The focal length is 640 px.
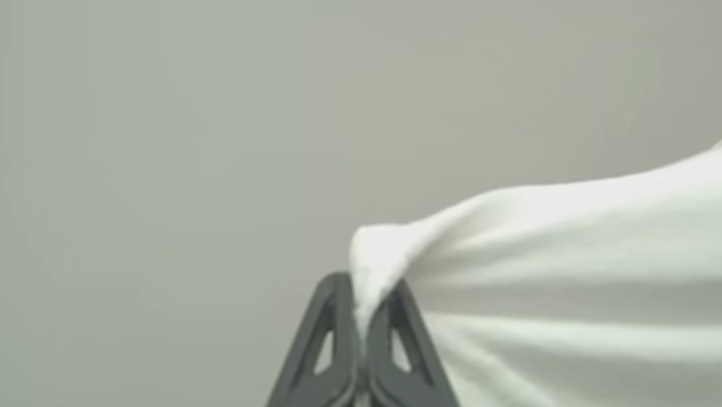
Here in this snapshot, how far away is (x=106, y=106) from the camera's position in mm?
527

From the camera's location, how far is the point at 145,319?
0.571 metres

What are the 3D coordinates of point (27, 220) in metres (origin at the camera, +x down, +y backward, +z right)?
(0.015, -0.531, -0.287)

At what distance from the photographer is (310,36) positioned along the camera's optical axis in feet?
1.819

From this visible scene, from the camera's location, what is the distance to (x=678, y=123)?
65.5cm

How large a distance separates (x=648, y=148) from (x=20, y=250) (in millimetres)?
606

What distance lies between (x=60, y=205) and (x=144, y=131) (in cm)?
9.8

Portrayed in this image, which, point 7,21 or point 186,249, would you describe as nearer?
point 7,21

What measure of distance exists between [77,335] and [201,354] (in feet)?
0.375

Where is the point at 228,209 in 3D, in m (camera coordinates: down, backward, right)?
(0.005, -0.568, -0.120)

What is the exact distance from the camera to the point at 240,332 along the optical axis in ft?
1.949

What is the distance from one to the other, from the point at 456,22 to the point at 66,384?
1.606ft

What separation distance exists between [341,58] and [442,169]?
5.51 inches

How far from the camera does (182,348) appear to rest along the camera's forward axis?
1.918ft

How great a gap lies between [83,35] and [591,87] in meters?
0.461

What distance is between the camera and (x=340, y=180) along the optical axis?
0.587m

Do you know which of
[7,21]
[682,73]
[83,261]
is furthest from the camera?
[682,73]

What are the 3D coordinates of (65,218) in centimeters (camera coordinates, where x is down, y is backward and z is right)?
(1.3, -53.8, -25.7)

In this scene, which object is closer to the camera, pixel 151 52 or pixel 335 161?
pixel 151 52

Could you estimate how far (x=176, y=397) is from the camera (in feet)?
1.947

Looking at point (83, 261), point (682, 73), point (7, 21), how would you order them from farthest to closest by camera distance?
1. point (682, 73)
2. point (83, 261)
3. point (7, 21)

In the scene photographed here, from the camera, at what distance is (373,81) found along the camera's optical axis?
576 millimetres
